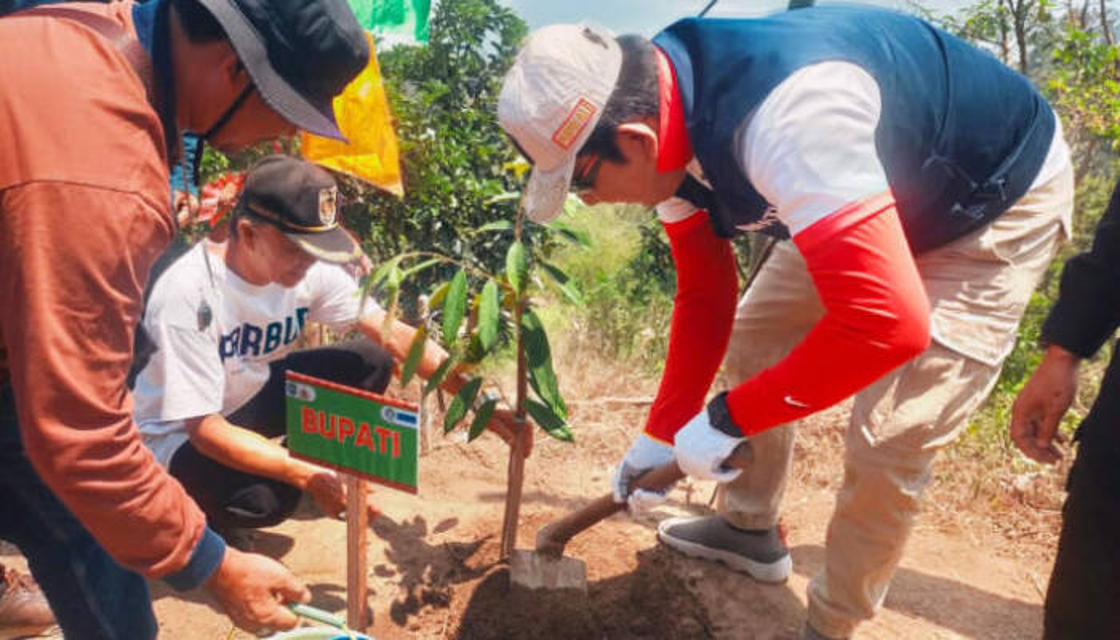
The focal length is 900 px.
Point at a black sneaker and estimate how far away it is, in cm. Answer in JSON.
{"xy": [730, 546], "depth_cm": 177.9}
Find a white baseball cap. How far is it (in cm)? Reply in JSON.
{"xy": [557, 104], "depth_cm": 115.0}
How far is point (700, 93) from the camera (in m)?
1.178
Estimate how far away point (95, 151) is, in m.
0.849
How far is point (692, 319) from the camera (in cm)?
160.1
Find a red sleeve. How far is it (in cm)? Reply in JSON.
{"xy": [850, 317], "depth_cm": 107.7}
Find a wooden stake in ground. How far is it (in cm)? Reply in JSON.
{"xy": [356, 554], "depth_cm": 135.1}
